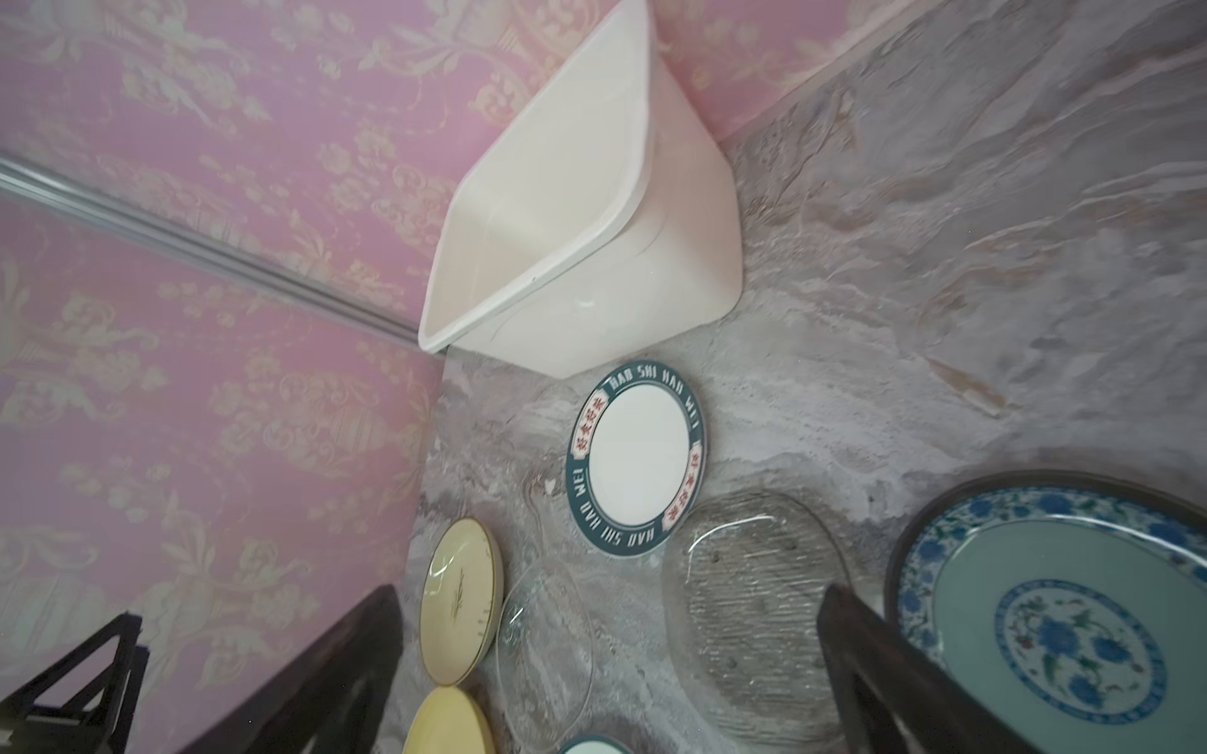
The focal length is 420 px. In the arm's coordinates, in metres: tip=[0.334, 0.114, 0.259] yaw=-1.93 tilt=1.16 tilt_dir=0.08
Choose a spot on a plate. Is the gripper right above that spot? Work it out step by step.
Plate: at (634, 453)
Where the gripper would land: (901, 623)
Offset right in the image ≈ -0.193 m
Offset up in the image ≈ 0.141 m
Image right, in the arm's axes = (cos(yaw), sin(yaw)) = (cos(-1.93), sin(-1.93)) = (-0.352, -0.936)
Image up, in the arm's axes = (-sin(yaw), cos(yaw)) = (0.936, -0.352)
Move = offset right × image right + offset up × image up = -0.193 × (-0.352, -0.936) + 0.141 × (0.936, -0.352) = (0.200, 0.131) m
Goal = tip + move = (0.334, 0.114) + (0.200, 0.131) = (0.534, 0.245) m
Length of the move = √(0.200² + 0.131²) = 0.239 m
Lined up (within 0.02 m)? 0.239 ≥ 0.02, so no
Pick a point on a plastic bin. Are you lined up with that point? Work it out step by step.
Plastic bin: at (588, 249)
Where the gripper would land: (901, 623)
Offset right in the image ≈ -0.085 m
Offset up in the image ≈ 0.209 m
Image right, in the arm's axes = (cos(yaw), sin(yaw)) = (cos(-1.93), sin(-1.93)) = (-0.352, -0.936)
Image up, in the arm's axes = (-sin(yaw), cos(yaw)) = (0.936, -0.352)
Move = offset right × image right + offset up × image up = -0.085 × (-0.352, -0.936) + 0.209 × (0.936, -0.352) = (0.226, 0.006) m
Goal = tip + move = (0.334, 0.114) + (0.226, 0.006) = (0.560, 0.120) m
Length of the move = √(0.226² + 0.006²) = 0.226 m
Lined up (within 0.02 m)? 0.226 ≥ 0.02, so no
